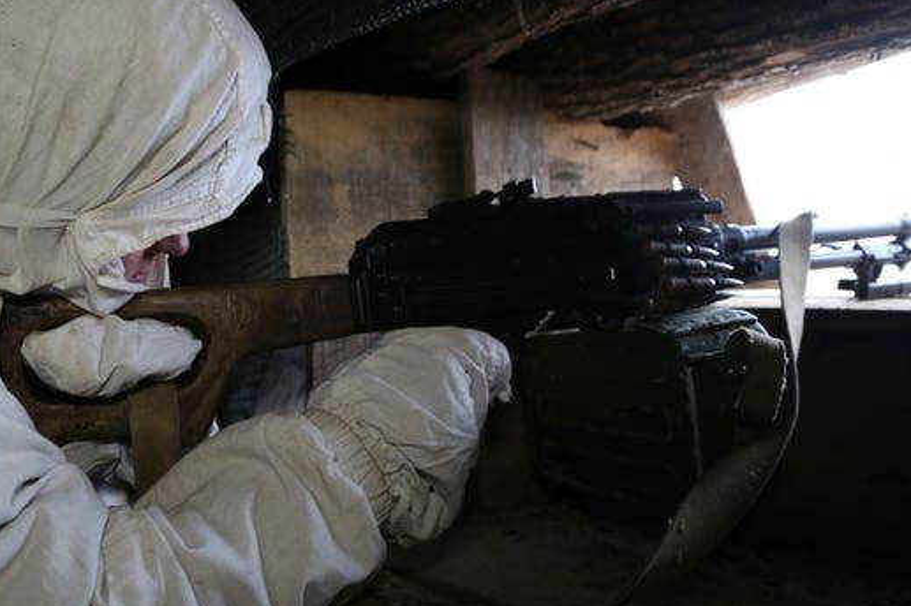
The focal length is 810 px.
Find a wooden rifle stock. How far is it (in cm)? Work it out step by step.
Location: (208, 374)
Endpoints: (11, 391), (349, 303)
Apparent span = √((349 - 11)² + (391 - 303)²) = 349 px
Actual span ≈ 27.0 cm
Distance from the camera = focal length × actual span / apparent span = 810 × 27.0 / 349 = 62.7 cm
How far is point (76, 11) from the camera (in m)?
0.486
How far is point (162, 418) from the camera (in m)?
0.614
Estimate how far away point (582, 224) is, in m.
0.645
